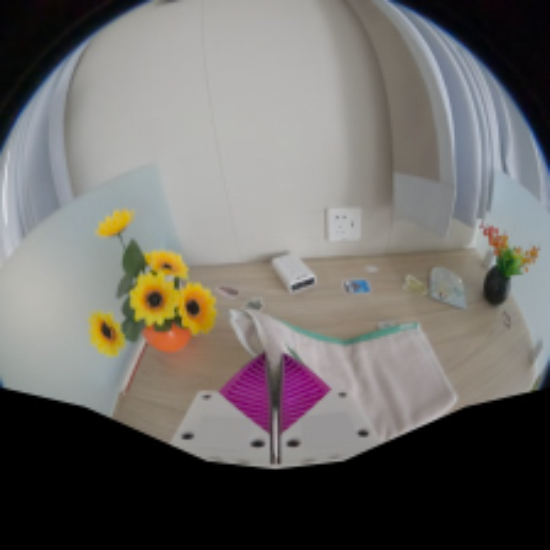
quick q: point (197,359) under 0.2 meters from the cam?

no

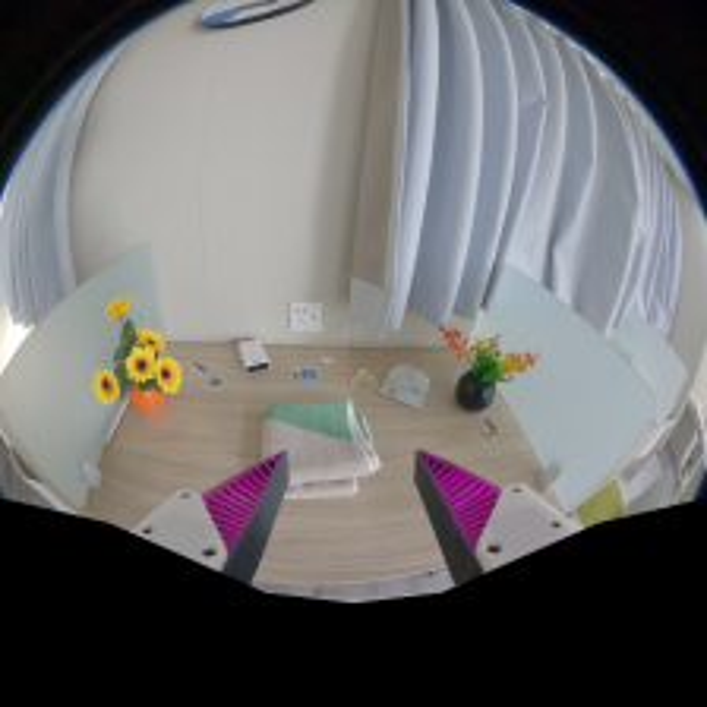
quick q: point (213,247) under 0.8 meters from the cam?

yes

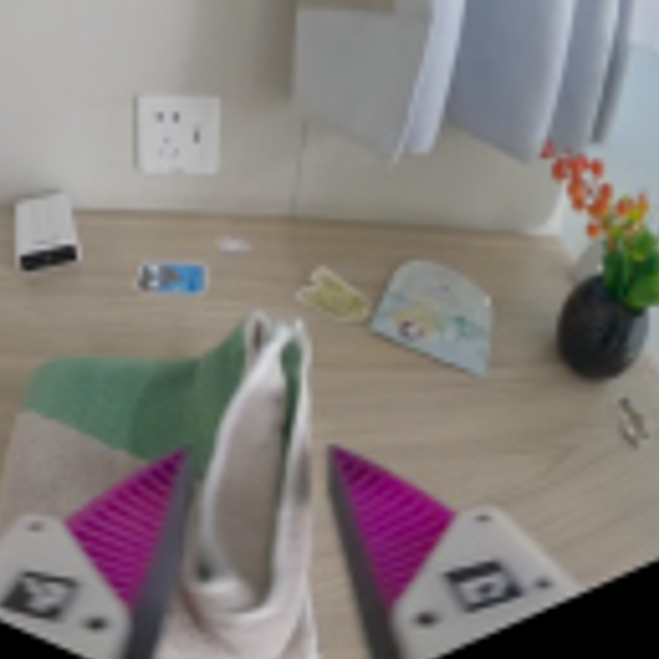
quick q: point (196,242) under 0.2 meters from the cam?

no

